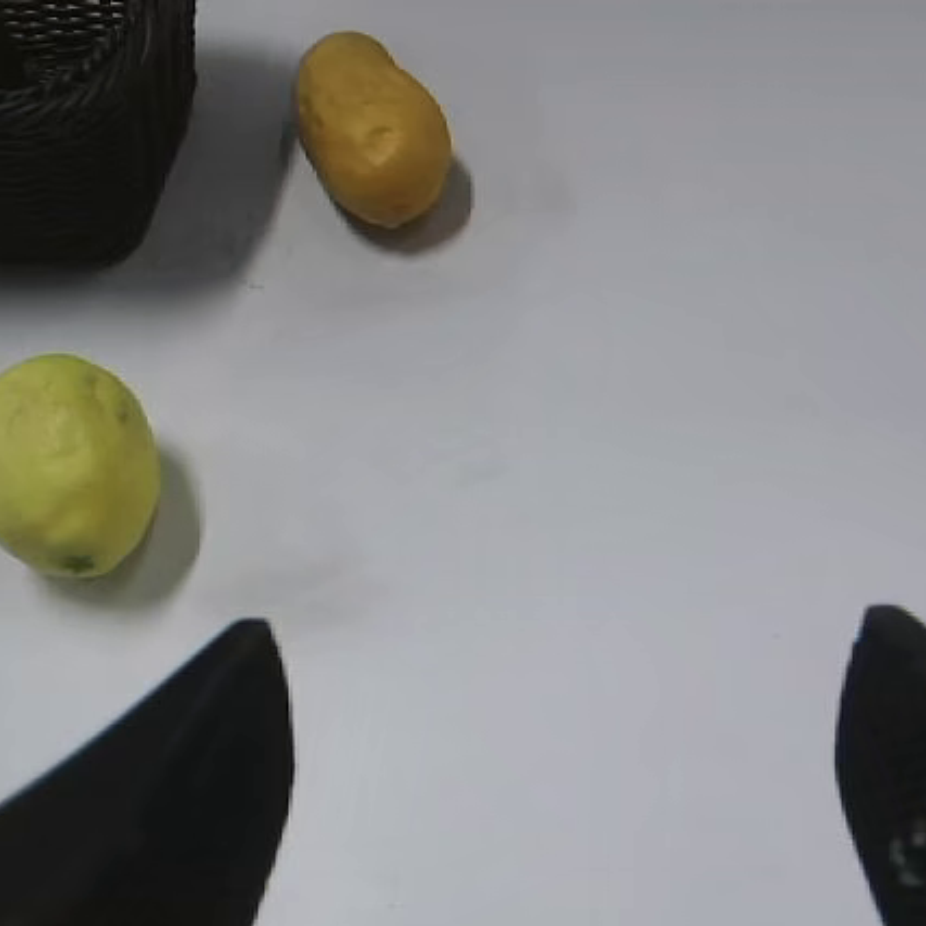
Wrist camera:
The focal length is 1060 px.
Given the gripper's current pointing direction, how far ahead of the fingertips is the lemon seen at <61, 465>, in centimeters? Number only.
23.8
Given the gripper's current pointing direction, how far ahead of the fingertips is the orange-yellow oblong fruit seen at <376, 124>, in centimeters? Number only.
40.5
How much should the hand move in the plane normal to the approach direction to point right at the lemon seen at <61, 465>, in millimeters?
169 to the left, 72 down
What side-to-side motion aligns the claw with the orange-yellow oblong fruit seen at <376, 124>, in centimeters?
8.0 to the left
